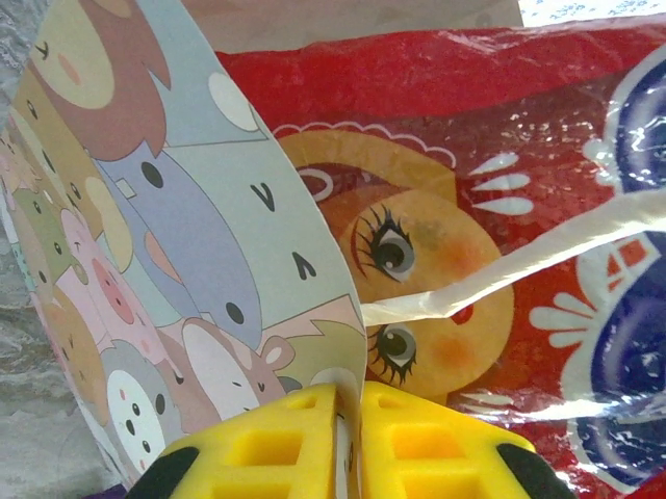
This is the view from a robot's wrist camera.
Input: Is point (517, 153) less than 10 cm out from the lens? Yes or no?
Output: Yes.
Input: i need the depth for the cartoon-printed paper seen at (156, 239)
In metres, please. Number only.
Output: 0.109
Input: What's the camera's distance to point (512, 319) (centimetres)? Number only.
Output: 8.1
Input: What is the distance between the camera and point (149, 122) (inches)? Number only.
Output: 3.6
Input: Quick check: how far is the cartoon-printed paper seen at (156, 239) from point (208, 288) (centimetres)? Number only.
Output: 2.1
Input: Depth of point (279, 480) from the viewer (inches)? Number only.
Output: 2.2
